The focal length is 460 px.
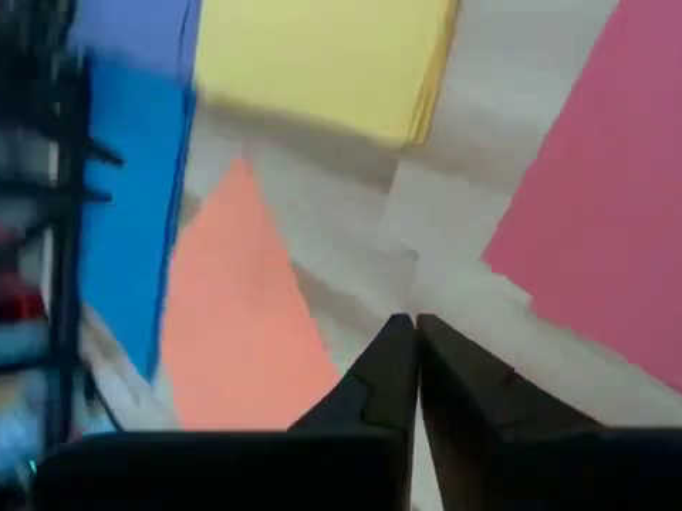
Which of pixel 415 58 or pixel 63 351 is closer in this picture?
pixel 415 58

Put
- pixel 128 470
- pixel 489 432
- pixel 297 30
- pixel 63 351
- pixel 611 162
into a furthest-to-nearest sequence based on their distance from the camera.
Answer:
pixel 63 351 > pixel 297 30 > pixel 611 162 > pixel 489 432 > pixel 128 470

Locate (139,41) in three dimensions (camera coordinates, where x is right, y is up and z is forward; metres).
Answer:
(-0.195, 0.208, 0.463)

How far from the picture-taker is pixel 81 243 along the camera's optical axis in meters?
0.63

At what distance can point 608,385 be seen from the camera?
0.18 m

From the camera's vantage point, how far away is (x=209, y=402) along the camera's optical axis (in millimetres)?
416

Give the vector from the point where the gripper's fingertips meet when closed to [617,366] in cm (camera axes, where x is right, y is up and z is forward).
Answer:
(9.2, -2.6, 6.8)

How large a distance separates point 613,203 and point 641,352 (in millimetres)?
60

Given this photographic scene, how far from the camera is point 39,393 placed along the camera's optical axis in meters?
0.72

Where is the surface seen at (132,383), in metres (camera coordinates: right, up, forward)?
(-0.237, -0.147, 0.543)

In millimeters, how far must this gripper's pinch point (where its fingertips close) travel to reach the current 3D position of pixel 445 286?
130

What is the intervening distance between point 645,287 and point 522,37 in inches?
4.73

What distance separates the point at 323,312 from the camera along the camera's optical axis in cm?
30.1

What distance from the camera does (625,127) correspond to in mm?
171

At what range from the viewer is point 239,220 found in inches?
14.47

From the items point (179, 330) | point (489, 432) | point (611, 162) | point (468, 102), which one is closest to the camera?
point (489, 432)

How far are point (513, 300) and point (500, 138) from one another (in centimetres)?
7.5

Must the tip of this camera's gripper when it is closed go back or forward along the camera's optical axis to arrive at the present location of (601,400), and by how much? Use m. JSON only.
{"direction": "forward", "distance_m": 0.073}

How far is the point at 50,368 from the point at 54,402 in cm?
6.3

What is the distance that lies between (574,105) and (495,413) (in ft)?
0.55

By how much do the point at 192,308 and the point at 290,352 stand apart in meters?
0.14

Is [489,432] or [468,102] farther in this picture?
[468,102]

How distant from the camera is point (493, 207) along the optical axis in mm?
212

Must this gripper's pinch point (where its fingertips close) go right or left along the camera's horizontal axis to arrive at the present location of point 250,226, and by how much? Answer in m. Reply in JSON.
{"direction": "left", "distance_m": 0.087}

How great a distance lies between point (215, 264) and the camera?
398 mm

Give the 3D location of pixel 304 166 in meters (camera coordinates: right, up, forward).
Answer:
(-0.023, 0.059, 0.308)

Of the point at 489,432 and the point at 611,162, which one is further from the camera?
the point at 611,162
